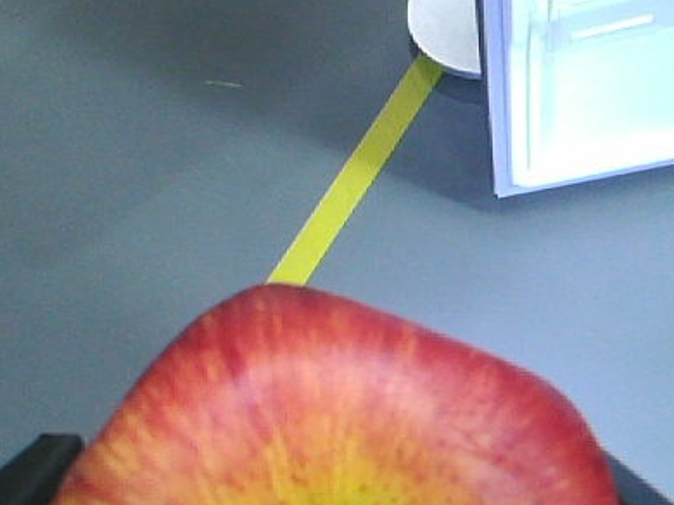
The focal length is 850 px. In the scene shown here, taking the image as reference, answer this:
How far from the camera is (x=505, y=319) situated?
1.139 metres

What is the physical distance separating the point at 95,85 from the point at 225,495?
1.524 metres

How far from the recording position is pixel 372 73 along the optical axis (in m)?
1.394

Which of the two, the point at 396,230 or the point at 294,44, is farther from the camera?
the point at 294,44

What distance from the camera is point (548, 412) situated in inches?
3.84

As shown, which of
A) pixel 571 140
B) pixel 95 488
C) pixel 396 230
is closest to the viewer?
pixel 95 488

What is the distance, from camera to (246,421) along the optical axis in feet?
0.299

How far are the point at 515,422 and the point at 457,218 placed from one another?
1.147 meters

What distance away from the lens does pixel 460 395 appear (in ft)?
0.310

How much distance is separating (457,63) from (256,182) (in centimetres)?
35.8

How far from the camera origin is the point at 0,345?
4.202ft

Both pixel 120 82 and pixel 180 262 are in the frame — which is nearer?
pixel 180 262

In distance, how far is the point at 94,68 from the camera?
60.79 inches

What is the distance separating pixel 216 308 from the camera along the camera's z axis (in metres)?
0.108

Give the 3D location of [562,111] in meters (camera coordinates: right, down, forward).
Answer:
(0.262, -0.164, 1.011)

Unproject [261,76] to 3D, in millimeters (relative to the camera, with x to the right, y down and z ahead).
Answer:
(-127, -294, 1443)

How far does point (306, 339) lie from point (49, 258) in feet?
4.352

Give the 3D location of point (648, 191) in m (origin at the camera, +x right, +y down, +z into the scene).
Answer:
(0.425, -0.084, 1.187)

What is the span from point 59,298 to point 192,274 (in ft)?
0.700

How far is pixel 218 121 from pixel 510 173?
0.534 metres

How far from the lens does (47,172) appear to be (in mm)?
1439

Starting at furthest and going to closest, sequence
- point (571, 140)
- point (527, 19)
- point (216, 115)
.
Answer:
point (216, 115) > point (571, 140) > point (527, 19)

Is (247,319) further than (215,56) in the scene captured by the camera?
No
